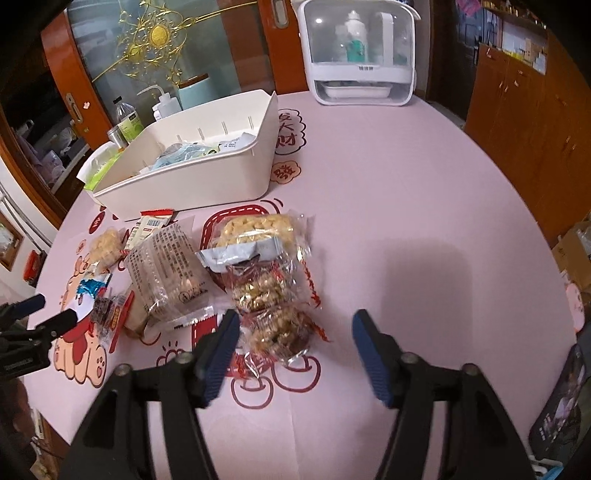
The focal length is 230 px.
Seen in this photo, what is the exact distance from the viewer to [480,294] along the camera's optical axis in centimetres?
18.5

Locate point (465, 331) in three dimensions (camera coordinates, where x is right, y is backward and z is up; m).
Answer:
(0.170, -0.169, -0.078)

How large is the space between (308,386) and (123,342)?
23.2 centimetres

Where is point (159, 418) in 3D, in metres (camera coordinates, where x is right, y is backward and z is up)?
(-0.144, -0.157, -0.173)

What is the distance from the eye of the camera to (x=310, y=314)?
0.206m

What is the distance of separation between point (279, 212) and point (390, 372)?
238 mm

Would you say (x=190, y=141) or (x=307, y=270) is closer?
(x=307, y=270)

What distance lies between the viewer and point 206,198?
0.285 metres

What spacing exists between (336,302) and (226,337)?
0.437ft

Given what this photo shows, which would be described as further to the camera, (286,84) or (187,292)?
(286,84)

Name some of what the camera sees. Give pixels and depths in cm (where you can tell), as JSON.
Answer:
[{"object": "puffed-snack bag", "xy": [259, 227], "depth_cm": 23.2}, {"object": "large clear biscuit bag", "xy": [166, 266]}, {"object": "clear nut packet", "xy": [275, 327]}]

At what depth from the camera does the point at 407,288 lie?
20.5 centimetres

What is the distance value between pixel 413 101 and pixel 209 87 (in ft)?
1.814

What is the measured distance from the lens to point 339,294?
8.38 inches

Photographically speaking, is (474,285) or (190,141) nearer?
(474,285)

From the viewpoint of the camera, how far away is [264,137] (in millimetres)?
267

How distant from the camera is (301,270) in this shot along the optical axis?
0.755 feet

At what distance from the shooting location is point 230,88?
0.552m
